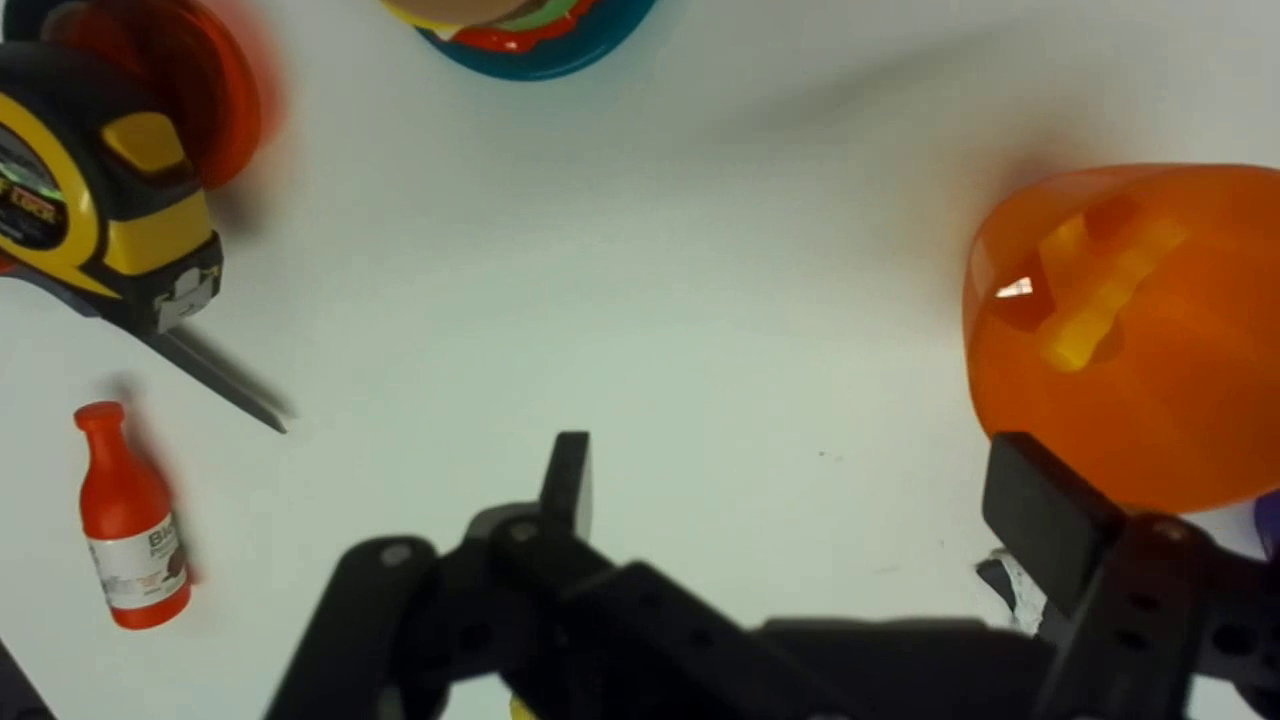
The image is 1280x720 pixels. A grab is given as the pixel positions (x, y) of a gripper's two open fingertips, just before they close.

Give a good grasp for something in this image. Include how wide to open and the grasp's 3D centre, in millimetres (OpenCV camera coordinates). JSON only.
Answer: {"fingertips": [[84, 447], [217, 567]], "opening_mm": 78, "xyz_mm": [-223, 67, 334]}

